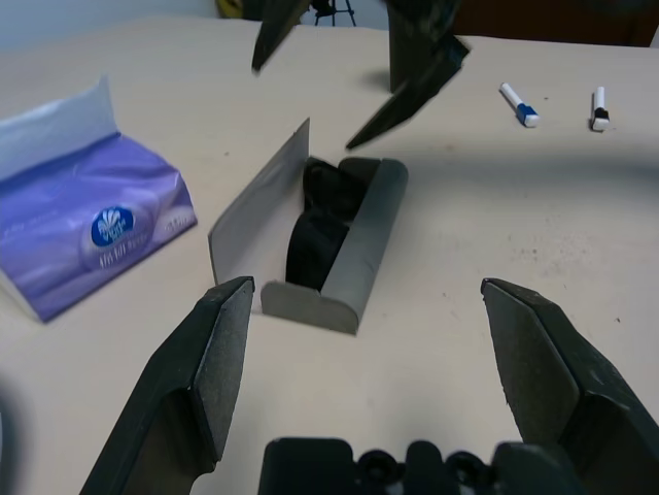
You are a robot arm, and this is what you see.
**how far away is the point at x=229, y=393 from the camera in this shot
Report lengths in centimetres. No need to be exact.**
9

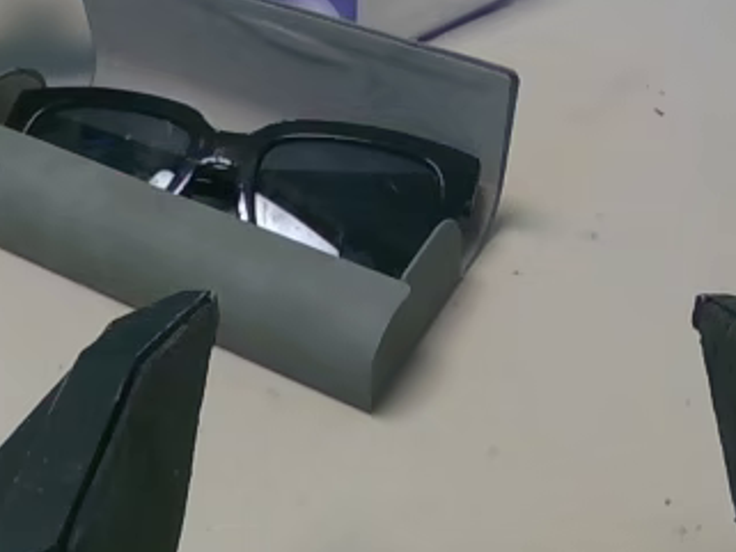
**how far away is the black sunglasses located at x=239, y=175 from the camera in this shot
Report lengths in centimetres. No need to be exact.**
25

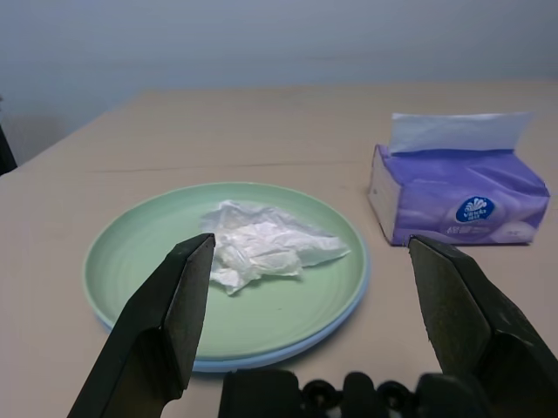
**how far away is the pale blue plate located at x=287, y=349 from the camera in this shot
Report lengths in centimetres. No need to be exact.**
18

